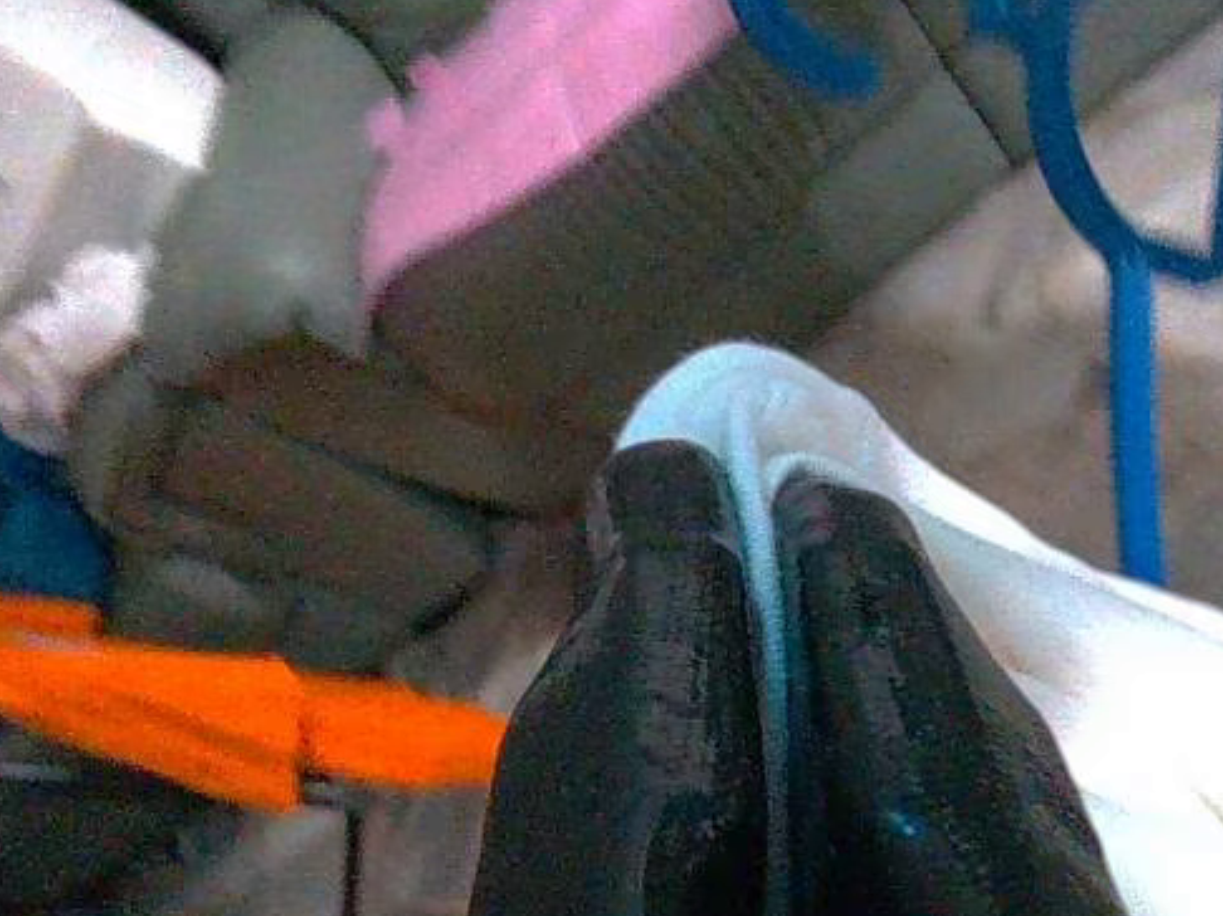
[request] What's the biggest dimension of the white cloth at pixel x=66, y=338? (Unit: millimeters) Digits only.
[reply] 227
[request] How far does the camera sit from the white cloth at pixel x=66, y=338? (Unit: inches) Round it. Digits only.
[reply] 39
